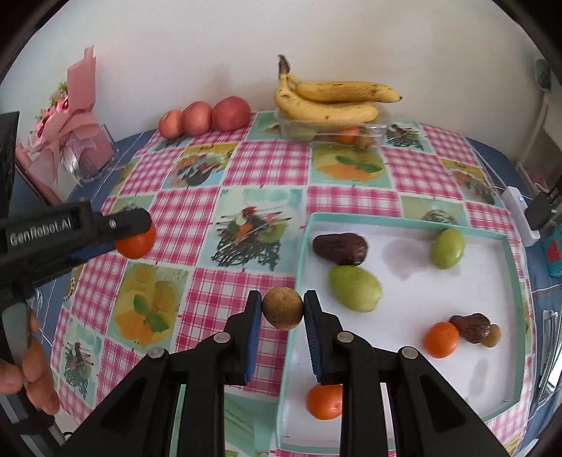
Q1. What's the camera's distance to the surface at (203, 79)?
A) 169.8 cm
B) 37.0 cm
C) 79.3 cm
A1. B) 37.0 cm

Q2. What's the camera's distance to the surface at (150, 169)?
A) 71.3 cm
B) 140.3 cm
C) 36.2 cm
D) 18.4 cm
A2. C) 36.2 cm

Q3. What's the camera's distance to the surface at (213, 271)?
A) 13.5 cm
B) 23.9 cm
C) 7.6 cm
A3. B) 23.9 cm

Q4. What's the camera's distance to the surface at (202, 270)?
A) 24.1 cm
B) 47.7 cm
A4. A) 24.1 cm

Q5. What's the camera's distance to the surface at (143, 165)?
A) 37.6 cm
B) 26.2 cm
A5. A) 37.6 cm

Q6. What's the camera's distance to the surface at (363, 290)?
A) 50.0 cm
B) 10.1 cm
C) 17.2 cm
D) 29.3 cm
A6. C) 17.2 cm

